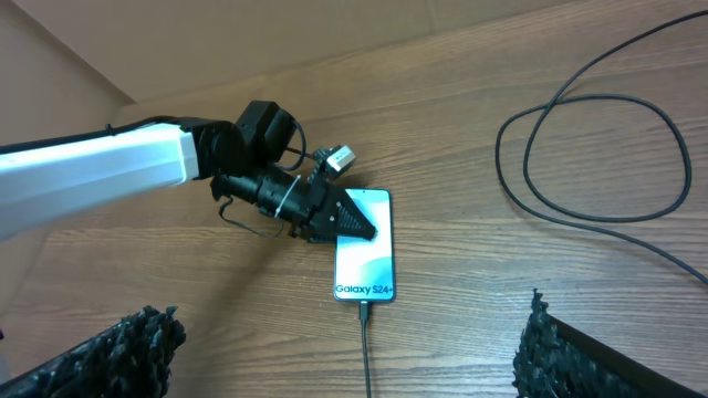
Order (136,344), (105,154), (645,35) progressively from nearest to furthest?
(136,344), (105,154), (645,35)

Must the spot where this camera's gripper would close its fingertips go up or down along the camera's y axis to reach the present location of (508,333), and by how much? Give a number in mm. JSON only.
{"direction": "down", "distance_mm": 112}

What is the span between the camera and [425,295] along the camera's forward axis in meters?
0.436

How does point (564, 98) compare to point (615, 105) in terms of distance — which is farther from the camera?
point (564, 98)

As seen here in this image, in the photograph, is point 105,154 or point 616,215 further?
point 616,215

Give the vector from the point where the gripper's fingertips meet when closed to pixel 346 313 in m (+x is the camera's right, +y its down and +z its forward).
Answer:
(-0.005, 0.115, 0.369)

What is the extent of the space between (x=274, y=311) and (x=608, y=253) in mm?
417

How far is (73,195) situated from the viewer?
292mm

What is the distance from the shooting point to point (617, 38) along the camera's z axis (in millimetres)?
499

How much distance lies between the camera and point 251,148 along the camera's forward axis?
0.433 m

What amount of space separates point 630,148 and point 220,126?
1.558ft

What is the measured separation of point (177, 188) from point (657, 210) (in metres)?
0.762

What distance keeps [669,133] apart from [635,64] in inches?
4.56

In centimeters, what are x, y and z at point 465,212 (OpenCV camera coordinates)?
(14.8, 2.0, 46.5)

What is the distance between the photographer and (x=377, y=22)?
651mm

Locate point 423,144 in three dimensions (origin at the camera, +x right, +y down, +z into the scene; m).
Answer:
(0.109, -0.080, 0.543)

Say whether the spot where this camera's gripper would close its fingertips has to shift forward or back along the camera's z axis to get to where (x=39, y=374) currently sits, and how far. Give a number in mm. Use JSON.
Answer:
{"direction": "back", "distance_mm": 32}

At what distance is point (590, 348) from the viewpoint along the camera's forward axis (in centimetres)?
7.0

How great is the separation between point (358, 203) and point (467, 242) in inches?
6.03

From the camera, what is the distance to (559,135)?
18.32 inches

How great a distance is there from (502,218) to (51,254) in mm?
925

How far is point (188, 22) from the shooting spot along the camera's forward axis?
717mm

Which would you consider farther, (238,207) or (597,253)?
(238,207)

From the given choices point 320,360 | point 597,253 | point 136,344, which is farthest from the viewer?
point 320,360

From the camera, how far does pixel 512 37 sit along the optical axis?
0.573m

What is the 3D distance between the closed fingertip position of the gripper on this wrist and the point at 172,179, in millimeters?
319

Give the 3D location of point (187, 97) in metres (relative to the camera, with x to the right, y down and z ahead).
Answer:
(-0.402, -0.245, 0.880)
